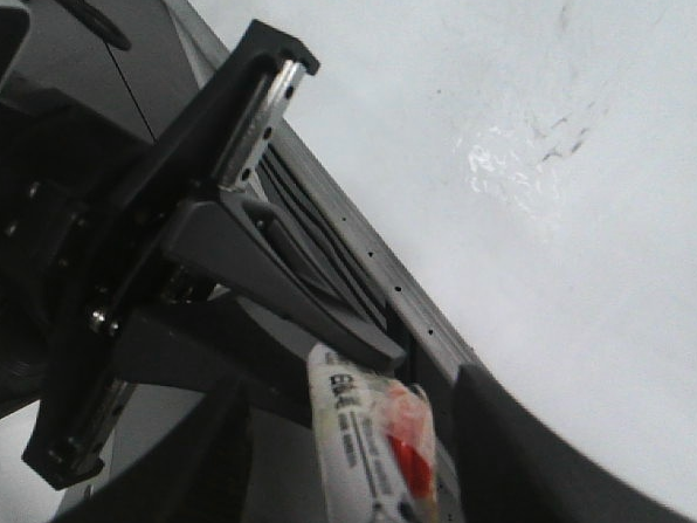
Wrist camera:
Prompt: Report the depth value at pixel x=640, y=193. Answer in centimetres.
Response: Somewhere near 23.3 cm.

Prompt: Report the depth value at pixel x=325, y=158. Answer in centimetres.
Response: Somewhere near 37.7 cm.

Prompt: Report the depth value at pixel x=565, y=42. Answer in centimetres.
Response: Somewhere near 26.3 cm.

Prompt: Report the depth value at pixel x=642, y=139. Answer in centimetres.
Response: Somewhere near 23.4 cm.

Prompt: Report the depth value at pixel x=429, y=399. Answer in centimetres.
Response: Somewhere near 29.0 cm.

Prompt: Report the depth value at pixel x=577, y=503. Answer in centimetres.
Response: Somewhere near 6.8 cm.

